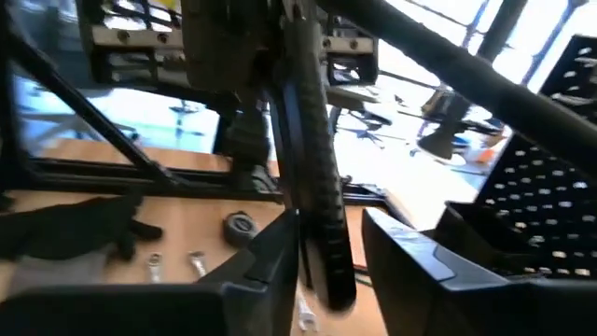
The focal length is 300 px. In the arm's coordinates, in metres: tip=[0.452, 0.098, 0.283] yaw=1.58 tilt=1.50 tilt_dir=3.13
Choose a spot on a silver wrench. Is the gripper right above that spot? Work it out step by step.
Silver wrench: pixel (154, 261)
Where the gripper would land: (332, 220)
Offset right in the picture ≈ -0.147 m
Offset up in the picture ≈ 0.233 m, after correcting for the viewing angle (in raw pixels, the point is below the landing spot)
Picture right, in the arm's axes = (cos(yaw), sin(yaw)) = (cos(1.58), sin(1.58)) = (-0.009, 1.000)
Picture up, in the arm's axes = (-sin(yaw), cos(yaw)) = (-1.000, -0.009)
Move = offset right × picture right + offset up × picture up = -0.147 × (-0.009, 1.000) + 0.233 × (-1.000, -0.009) = (-0.232, -0.149) m
Target = tip + move = (0.452, 0.098) + (-0.232, -0.149) = (0.220, -0.051) m
Length of the move = √((-0.232)² + (-0.149)²) = 0.276 m
Lined up (within 0.02 m)? 0.276 ≥ 0.02, so no
